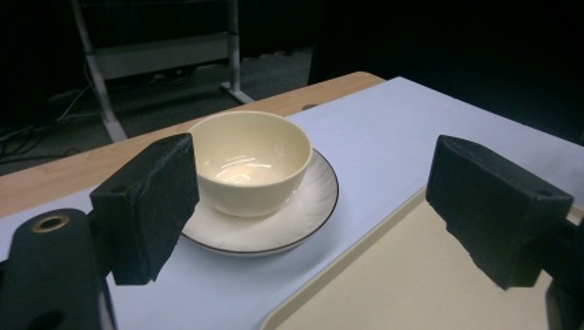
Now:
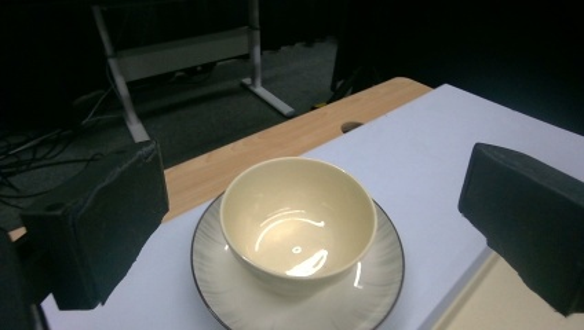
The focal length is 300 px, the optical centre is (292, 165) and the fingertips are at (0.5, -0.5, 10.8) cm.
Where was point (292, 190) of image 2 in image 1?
[246, 139]
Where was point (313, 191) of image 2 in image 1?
[263, 140]
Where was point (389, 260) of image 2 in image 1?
[326, 197]
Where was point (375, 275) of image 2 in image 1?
[314, 208]
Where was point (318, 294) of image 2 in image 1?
[266, 221]
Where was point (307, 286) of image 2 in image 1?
[256, 203]
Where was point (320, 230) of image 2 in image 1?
[268, 170]
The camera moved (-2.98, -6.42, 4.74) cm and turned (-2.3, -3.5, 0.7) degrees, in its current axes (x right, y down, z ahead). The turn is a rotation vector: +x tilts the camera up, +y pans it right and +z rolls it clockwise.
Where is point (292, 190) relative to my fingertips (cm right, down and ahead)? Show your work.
Same point in image 1: (246, 139)
Lens distortion: small
Corrected for the turn = (246, 139) rotated by (2.3, 3.5, -0.7) degrees = (264, 128)
Disparity in y = 128 - 190 = -62 px
Pixels from centre = 128 - 165 = -37 px
Depth = (focal length * move down - pixels from centre * move ahead) / disparity = (300 * (-6.42) - (-37) * 4.74) / (-62) = (-1926 - (-175.38)) / (-62) = -1750.62 / (-62) = 28.2 cm
Right of the camera = (x - centre x) * depth / focal length = (292 - 292) * 28.2 / 300 = 0.0 cm
Down from the camera = (y - centre y) * depth / focal length = (190 - 165) * 28.2 / 300 = 2.4 cm
From the fingertips = (right, down, depth) - fingertips = (0.0, 2.4, 28.2) - (0.5, -0.5, 10.8) = (-0.5, 2.9, 17.4) cm
Between the fingers? no
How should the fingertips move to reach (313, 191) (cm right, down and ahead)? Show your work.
Same point in image 1: (263, 140)
Lens distortion: small
Corrected for the turn = (263, 140) rotated by (2.3, 3.5, -0.7) degrees = (281, 128)
Disparity in y = 128 - 191 = -63 px
Pixels from centre = 128 - 165 = -37 px
Depth = (focal length * move down - pixels from centre * move ahead) / disparity = (300 * (-6.42) - (-37) * 4.74) / (-63) = (-1926 - (-175.38)) / (-63) = -1750.62 / (-63) = 27.8 cm
Right of the camera = (x - centre x) * depth / focal length = (313 - 292) * 27.8 / 300 = 1.9 cm
Down from the camera = (y - centre y) * depth / focal length = (191 - 165) * 27.8 / 300 = 2.4 cm
From the fingertips = (right, down, depth) - fingertips = (1.9, 2.4, 27.8) - (0.5, -0.5, 10.8) = (1.4, 2.9, 17.0) cm
Between the fingers? no
